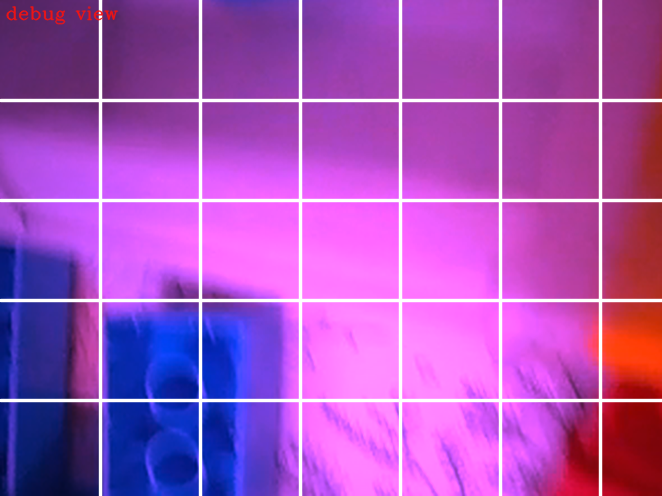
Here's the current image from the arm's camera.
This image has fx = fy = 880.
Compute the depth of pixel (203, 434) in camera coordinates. 17.7 centimetres
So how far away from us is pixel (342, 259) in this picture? 14.5 centimetres
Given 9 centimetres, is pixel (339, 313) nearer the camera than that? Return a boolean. false
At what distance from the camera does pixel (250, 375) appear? 17.2 centimetres
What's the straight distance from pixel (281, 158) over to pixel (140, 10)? 4.6 centimetres
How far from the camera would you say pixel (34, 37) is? 17.4 centimetres
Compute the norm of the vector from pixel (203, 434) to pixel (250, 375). 1.7 centimetres
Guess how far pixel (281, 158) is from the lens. 18.9 centimetres
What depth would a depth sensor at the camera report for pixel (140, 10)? 19.6 centimetres
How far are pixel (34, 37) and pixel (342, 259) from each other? 7.9 centimetres
